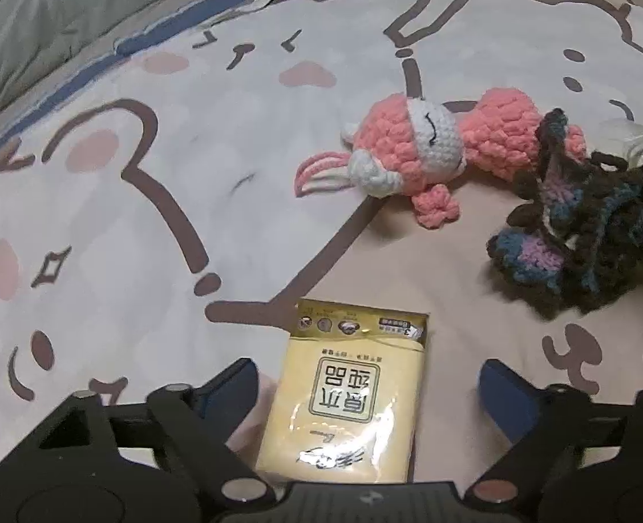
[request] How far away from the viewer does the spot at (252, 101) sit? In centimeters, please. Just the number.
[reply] 28.3
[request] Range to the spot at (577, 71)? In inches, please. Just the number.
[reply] 10.5
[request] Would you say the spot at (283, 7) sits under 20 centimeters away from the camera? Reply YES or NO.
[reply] NO
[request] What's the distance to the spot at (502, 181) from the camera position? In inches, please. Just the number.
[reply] 8.8
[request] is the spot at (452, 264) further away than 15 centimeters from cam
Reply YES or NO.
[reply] YES
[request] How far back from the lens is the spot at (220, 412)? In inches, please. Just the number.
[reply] 4.6
